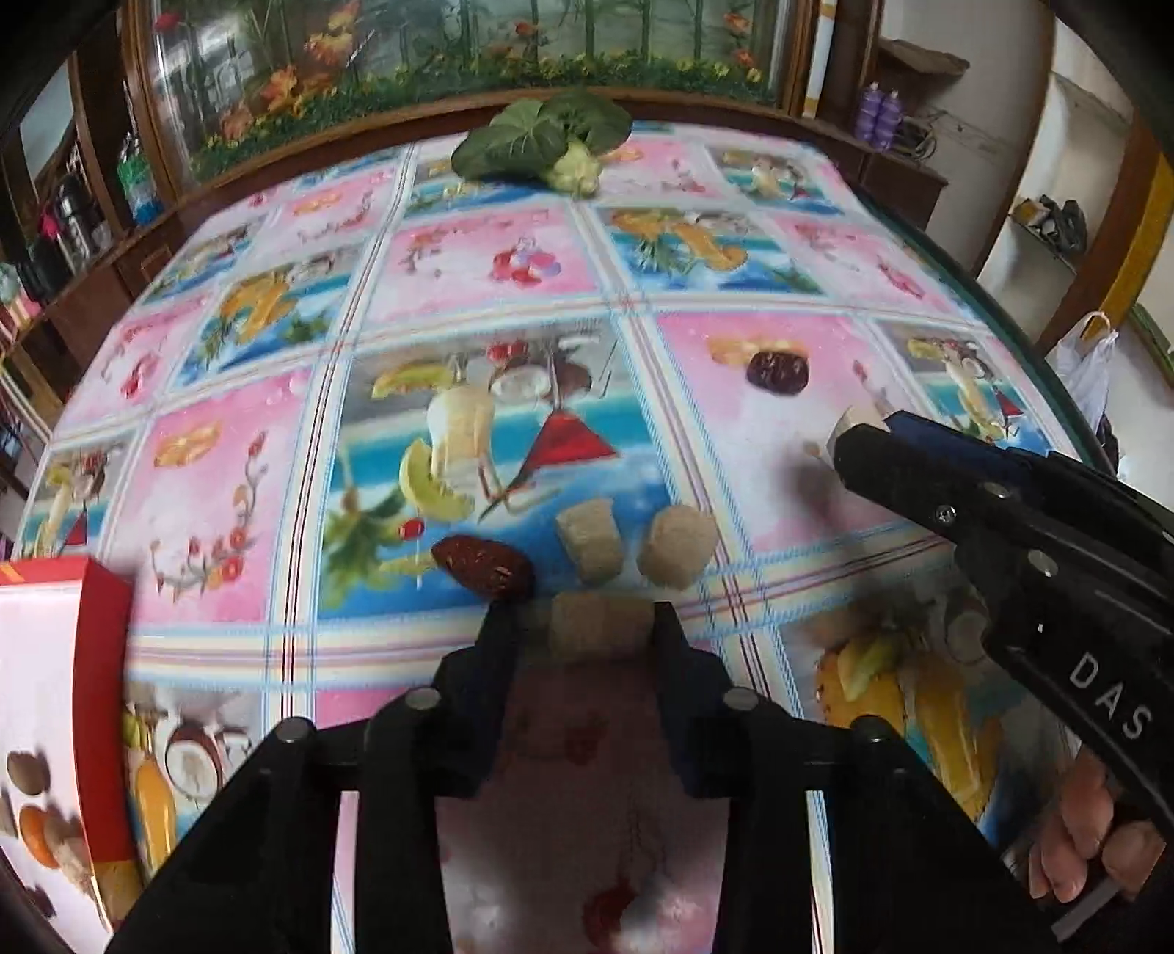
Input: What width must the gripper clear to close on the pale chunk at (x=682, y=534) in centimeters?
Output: 2.0 centimetres
